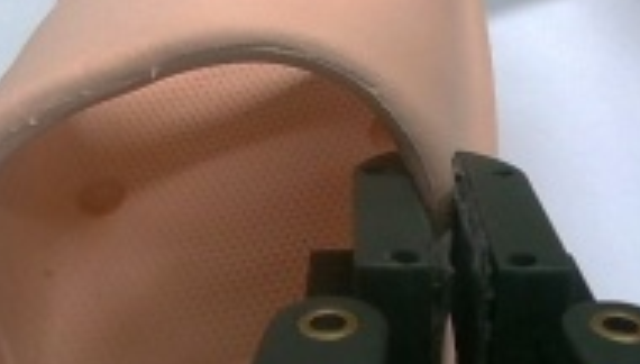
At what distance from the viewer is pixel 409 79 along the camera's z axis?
0.105m

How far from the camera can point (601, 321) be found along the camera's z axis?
74 millimetres

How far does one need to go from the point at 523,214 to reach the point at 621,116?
136 millimetres

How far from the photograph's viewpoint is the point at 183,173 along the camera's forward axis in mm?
169

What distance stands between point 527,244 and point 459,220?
0.050ft

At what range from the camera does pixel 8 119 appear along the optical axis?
10.1 centimetres

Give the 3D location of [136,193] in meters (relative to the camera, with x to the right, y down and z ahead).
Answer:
(-0.040, 0.003, 0.168)

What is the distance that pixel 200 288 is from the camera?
0.535 ft

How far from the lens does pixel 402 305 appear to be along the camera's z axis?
0.269 feet

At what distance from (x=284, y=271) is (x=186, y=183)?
30 mm

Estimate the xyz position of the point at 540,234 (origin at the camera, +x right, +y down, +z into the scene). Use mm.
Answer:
(27, 6, 87)

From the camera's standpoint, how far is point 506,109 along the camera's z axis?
21.7cm

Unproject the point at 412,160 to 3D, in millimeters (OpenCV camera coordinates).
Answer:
(14, -3, 106)

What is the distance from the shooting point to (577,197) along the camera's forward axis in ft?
0.645

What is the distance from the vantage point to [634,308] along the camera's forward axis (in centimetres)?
7.6

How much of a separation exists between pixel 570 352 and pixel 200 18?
2.57 inches
